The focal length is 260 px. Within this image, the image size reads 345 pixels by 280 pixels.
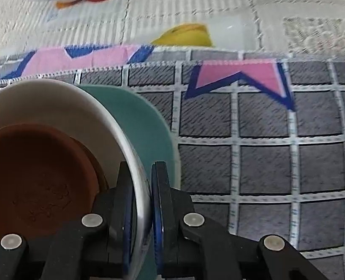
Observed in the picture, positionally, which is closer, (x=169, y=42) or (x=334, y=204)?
(x=334, y=204)

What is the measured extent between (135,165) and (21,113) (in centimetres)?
7.8

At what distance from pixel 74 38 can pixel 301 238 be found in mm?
265

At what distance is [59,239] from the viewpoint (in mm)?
70

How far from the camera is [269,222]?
154mm

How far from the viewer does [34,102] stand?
123 millimetres

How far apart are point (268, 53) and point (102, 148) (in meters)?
0.144

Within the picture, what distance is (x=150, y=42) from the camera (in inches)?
8.37

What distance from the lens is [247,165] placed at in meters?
0.168

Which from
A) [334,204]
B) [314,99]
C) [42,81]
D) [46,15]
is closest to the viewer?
[42,81]

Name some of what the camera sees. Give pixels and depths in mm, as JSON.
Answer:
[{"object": "newspaper-print cover", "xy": [221, 6], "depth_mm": 215}, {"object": "saucer", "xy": [31, 183], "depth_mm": 117}]

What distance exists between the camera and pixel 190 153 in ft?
0.581

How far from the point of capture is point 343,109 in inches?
6.43

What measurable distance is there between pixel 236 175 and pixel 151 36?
0.456ft

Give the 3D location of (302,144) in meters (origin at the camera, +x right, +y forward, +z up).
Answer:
(0.090, 0.165, -0.006)

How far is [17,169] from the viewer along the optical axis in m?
0.115

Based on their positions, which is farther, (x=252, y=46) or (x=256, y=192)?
(x=252, y=46)

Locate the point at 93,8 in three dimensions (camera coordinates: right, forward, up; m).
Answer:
(-0.084, 0.247, 0.142)
